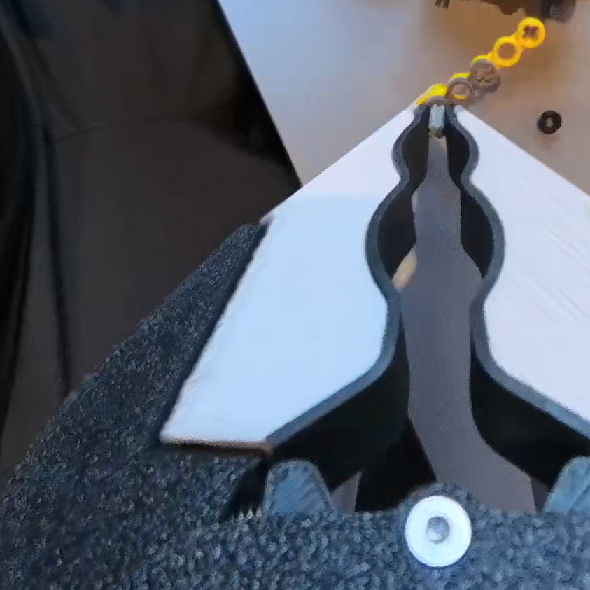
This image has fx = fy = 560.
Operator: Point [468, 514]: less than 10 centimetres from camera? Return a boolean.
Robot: True
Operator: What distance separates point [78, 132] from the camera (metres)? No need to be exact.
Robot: 0.28
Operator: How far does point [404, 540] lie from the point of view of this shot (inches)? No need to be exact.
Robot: 2
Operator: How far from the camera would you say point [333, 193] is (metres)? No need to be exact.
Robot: 0.10
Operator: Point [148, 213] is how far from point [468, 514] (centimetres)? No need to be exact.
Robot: 24
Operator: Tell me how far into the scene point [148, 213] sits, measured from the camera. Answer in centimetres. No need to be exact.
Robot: 28
